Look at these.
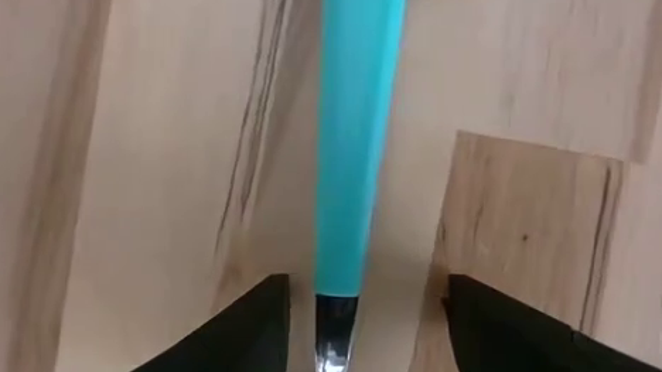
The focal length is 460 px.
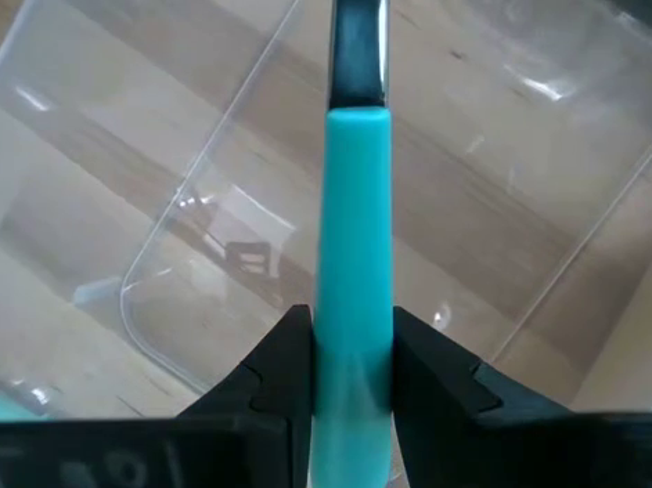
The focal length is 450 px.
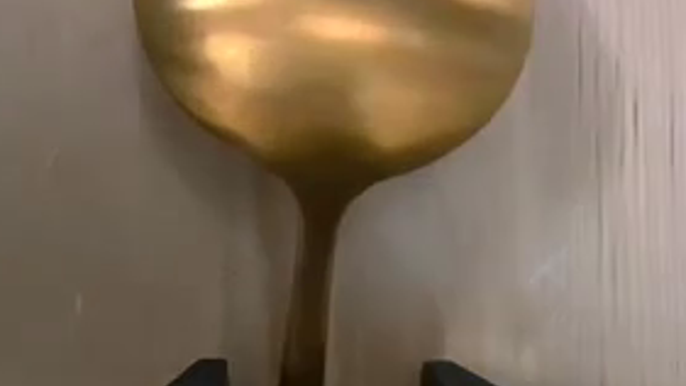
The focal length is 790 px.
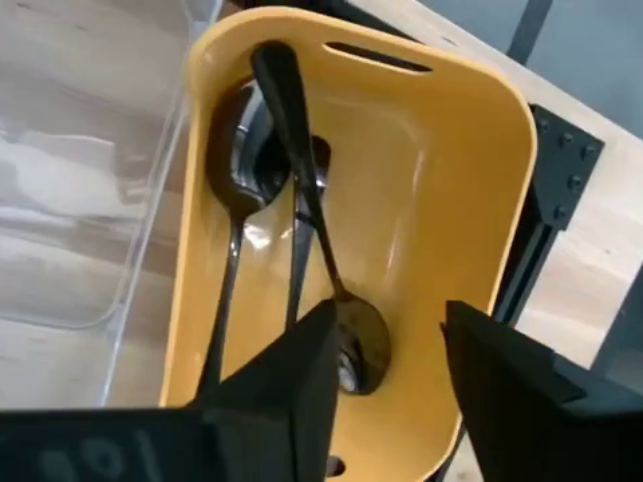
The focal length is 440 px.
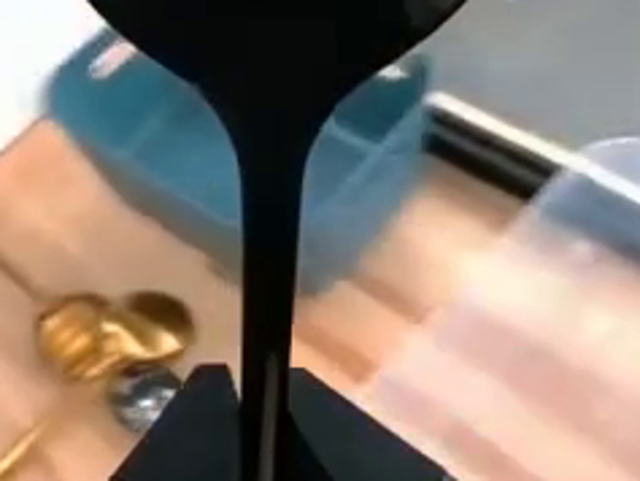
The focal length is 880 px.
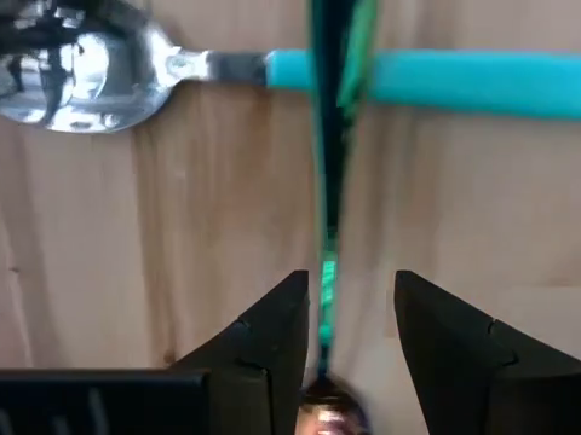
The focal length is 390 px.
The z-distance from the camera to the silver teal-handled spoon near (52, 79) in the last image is 11.5cm.
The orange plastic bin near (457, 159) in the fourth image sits 21.7cm from the camera.
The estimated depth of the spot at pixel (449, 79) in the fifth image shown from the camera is 176.7cm.
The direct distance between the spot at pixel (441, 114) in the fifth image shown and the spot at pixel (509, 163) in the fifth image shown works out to 5.1cm.
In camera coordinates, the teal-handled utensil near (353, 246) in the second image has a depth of 8.0cm.
